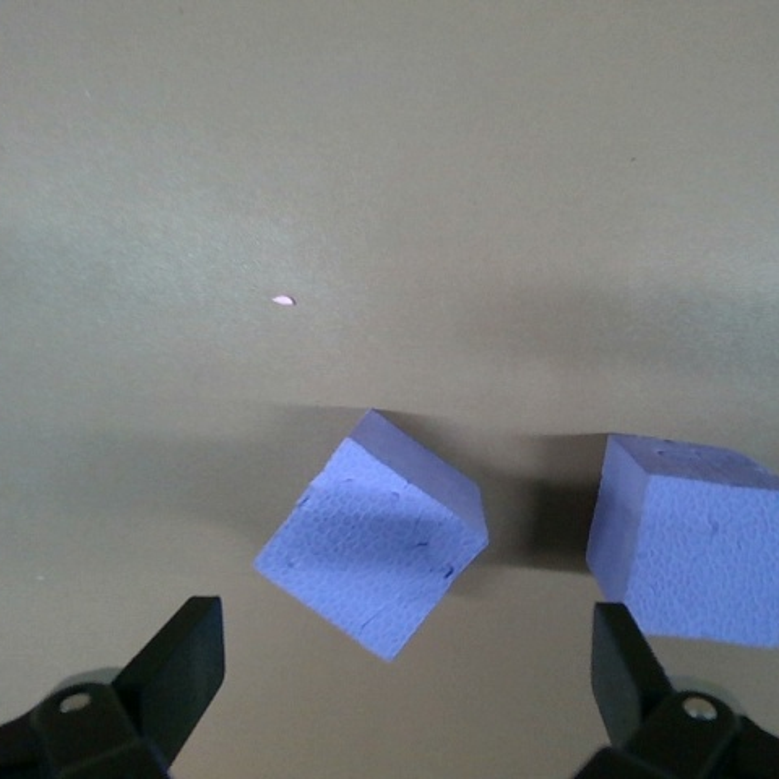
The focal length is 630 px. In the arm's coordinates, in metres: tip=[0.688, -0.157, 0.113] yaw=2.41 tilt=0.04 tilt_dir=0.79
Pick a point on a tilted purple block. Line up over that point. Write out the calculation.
Tilted purple block: pixel (375, 534)
Where the gripper would land: (418, 554)
Gap right in the image ≈ -0.014 m
Gap up in the image ≈ 0.007 m
Image right, in the arm's axes = (cos(yaw), sin(yaw)) = (cos(2.41), sin(2.41)) = (-0.744, 0.668)
Image up, in the arm's axes = (-sin(yaw), cos(yaw)) = (-0.668, -0.744)
Move = gap right × image right + gap up × image up = -0.014 × (-0.744, 0.668) + 0.007 × (-0.668, -0.744) = (0.006, -0.015) m
Target = tip + move = (0.688, -0.157) + (0.006, -0.015) = (0.694, -0.172) m
Distance to move = √(0.006² + (-0.015)²) = 0.016 m
Lined up already (within 0.02 m)? 0.016 < 0.02, so yes
